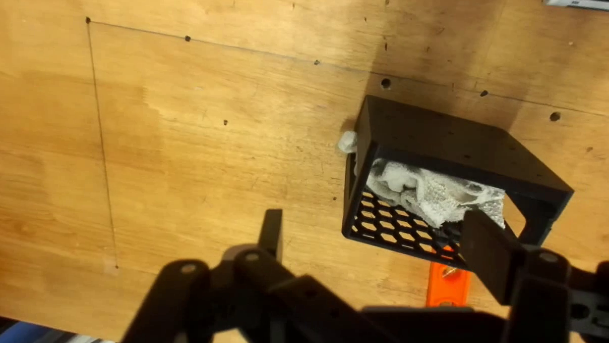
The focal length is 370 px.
Which one is deeper in the image, the white towel seen at (436, 191) or the table seen at (192, 182)?
a) the table
b) the white towel
=> a)
Which one is deeper in the image, point (272, 331) or the black basket seen at (449, 134)?
a) point (272, 331)
b) the black basket seen at (449, 134)
=> b)
Which one is deeper in the image, point (275, 226) or point (60, 225)?
a) point (60, 225)
b) point (275, 226)
=> a)
Which one is deeper in the image, point (324, 21) or point (305, 308)?
a) point (305, 308)
b) point (324, 21)
=> b)
